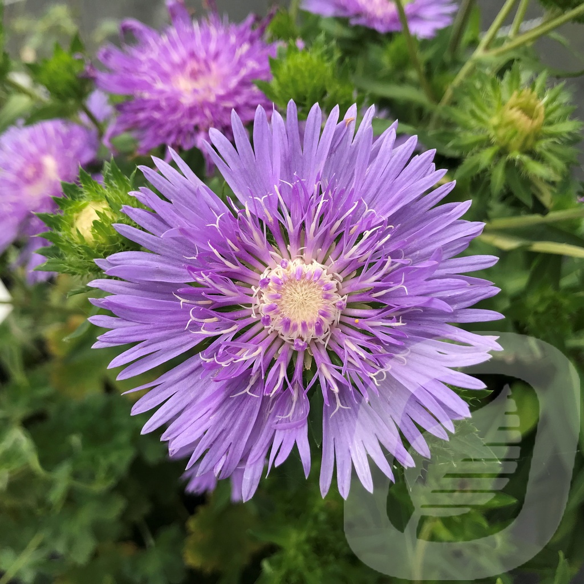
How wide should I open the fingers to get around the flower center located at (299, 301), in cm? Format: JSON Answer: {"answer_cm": 1.7}
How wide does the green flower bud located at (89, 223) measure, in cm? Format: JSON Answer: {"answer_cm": 2.3}
